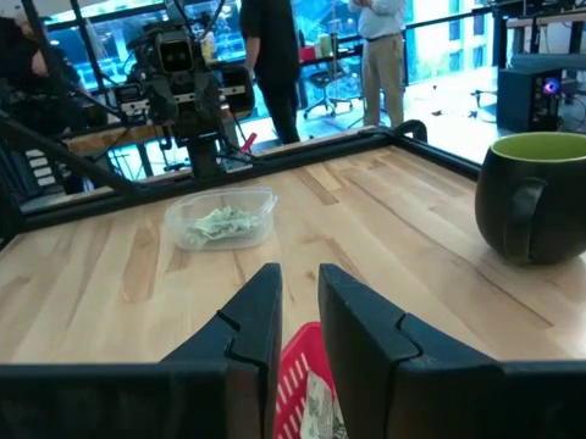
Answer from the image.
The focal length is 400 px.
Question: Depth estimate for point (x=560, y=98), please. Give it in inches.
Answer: 125.4 inches

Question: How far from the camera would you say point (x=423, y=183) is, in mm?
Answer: 591 millimeters

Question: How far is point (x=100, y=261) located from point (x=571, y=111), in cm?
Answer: 407.1 centimeters

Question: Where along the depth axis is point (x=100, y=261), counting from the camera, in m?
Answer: 0.531 meters

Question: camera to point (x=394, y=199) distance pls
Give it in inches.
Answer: 22.0 inches

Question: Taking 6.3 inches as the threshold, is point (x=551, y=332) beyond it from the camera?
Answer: yes

